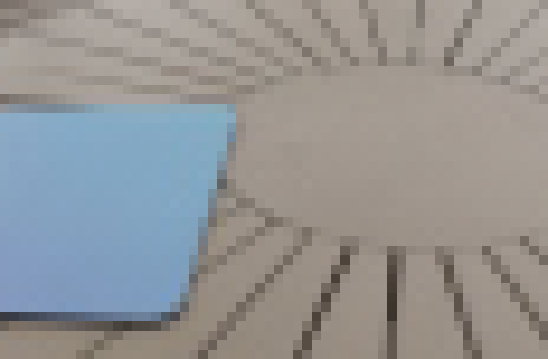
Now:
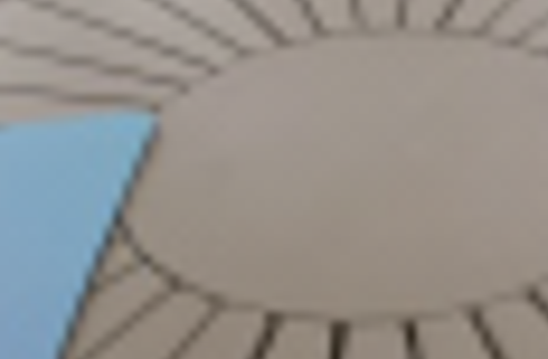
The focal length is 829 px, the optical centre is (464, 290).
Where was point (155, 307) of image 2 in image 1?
[258, 236]
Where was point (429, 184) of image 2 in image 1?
[448, 172]
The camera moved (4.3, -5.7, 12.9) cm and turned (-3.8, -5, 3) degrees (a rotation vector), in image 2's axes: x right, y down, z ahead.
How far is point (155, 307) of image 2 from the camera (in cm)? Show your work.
Match in image 1: (258, 236)
Lens distortion: too large to triangulate
Estimated depth ≈ 29.0 cm
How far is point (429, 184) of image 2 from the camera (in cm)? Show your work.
Match in image 1: (448, 172)
Lens distortion: small
Corrected for the turn = (448, 172) rotated by (3.8, 5, -3) degrees = (513, 114)
Parallax in x = 513 − 429 = 84 px
Pixels from centre = 513 − 464 = 49 px
Depth = (focal length × move right − pixels from centre × move ahead) / parallax = (829 × 4.3 − 49 × 12.9) / 84 = (3564.7 − 632.1) / 84 = 2932.6 / 84 = 34.9 cm
